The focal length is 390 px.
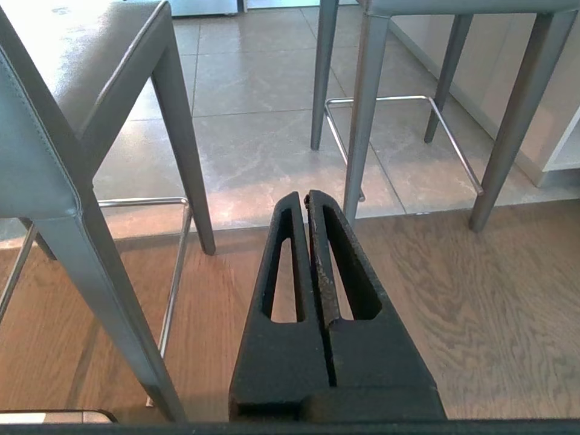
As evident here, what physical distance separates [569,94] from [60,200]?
1135 millimetres

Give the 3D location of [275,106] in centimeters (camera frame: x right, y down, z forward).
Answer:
(-5.3, -44.2, 155.1)

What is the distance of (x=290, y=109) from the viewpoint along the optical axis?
153.5 centimetres

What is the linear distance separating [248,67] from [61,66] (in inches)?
59.81

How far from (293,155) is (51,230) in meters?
1.041

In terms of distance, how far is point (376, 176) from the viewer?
1.233 metres

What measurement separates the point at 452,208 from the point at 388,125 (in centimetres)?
45.8

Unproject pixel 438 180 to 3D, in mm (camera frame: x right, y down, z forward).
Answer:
(467, -117, 1226)

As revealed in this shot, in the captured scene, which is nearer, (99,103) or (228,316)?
(99,103)

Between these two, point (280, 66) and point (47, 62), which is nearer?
point (47, 62)

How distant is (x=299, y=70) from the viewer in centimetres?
179.2

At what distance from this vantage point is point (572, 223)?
1.083 metres

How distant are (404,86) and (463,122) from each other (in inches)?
13.02

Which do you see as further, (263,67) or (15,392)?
(263,67)

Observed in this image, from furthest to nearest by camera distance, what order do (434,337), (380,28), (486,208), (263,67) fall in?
1. (263,67)
2. (486,208)
3. (434,337)
4. (380,28)

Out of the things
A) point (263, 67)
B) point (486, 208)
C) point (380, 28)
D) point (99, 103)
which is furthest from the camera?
point (263, 67)

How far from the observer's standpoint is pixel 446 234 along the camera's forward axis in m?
1.056

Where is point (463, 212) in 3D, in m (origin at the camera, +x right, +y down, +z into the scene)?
(0.496, -0.015, 1.118)

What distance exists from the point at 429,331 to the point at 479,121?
2.991 ft

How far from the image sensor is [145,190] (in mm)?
1171

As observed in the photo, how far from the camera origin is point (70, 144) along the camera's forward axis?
288 millimetres

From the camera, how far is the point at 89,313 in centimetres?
86.3

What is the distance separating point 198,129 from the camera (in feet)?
4.703
